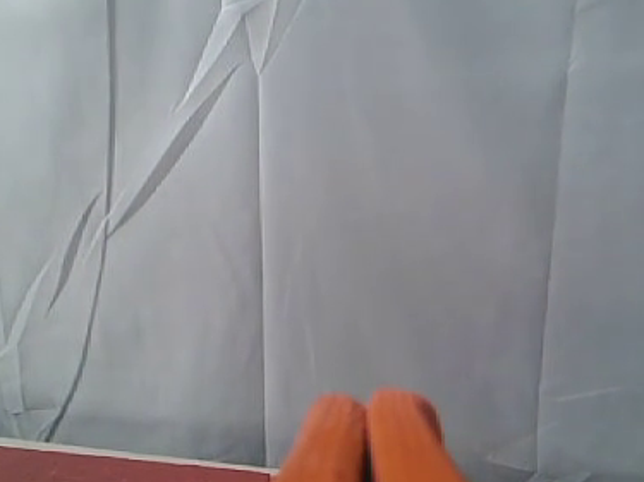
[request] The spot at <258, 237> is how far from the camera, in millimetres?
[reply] Approximately 718 mm.
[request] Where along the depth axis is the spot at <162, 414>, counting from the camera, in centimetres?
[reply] It's roughly 79.5 cm from the lens.
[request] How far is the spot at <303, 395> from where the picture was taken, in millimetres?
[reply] 754 mm.
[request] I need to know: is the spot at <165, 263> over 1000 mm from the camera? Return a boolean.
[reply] false
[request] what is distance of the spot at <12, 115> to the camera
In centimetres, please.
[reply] Looks like 73.9 cm.
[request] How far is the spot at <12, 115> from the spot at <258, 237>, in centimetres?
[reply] I'd say 23.3 cm.
